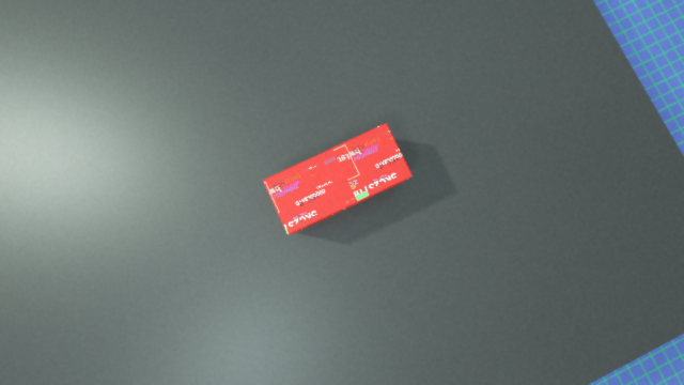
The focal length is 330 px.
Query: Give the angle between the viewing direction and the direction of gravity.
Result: 5°.
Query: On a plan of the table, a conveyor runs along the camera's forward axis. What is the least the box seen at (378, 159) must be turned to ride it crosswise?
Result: 25°.
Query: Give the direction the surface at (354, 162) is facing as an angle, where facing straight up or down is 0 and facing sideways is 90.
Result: 0°.
